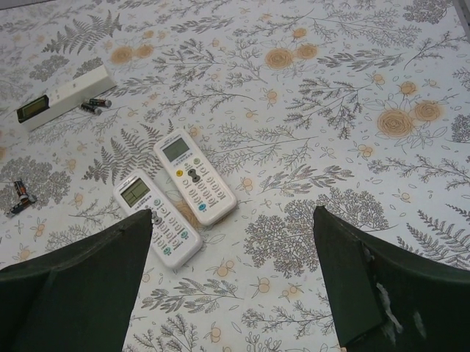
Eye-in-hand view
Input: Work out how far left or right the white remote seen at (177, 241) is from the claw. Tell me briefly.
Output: For the white remote seen at (177, 241): 62 mm left.
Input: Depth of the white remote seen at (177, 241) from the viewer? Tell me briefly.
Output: Depth: 312 mm.
